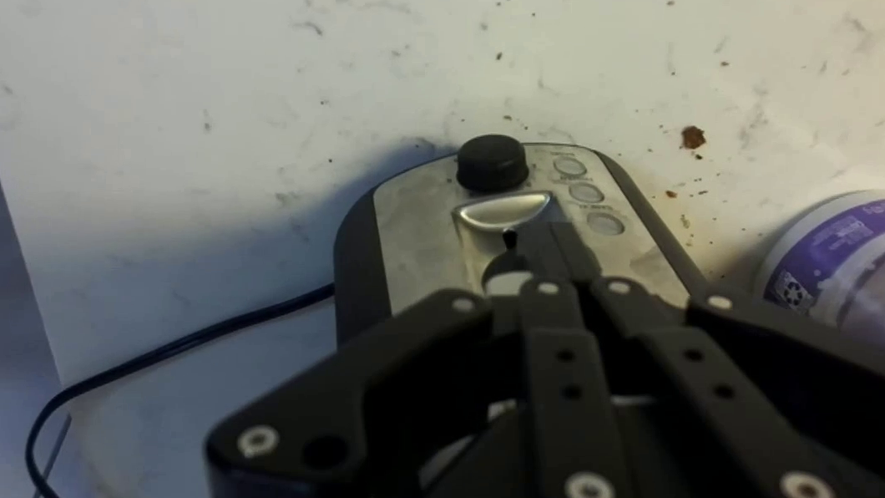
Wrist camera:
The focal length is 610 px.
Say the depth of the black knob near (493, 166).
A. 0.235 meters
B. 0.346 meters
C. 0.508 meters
A

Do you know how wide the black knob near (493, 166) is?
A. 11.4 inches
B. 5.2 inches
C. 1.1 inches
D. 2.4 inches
C

